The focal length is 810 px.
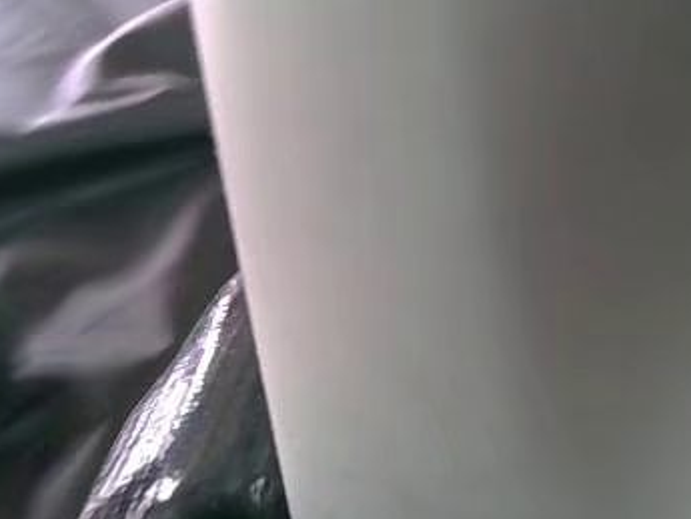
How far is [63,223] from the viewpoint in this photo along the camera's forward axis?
0.768 feet

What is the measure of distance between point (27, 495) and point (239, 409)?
4.43 inches

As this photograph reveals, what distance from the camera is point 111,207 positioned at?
9.36 inches

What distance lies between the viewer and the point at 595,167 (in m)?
0.047

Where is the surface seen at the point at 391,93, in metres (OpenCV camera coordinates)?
(0.003, -0.011, 0.051)

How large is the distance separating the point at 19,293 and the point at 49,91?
0.111 m

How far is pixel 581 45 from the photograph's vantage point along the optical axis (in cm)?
4.3

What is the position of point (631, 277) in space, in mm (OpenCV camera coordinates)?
(18, 1, 51)

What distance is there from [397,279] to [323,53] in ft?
0.055

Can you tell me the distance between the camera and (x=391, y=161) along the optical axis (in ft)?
0.177

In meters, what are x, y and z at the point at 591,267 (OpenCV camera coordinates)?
(0.016, 0.001, 0.051)

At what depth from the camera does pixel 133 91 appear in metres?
0.287

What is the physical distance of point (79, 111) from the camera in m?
0.278

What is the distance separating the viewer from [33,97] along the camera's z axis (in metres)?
0.293

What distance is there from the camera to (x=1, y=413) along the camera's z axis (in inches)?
6.96
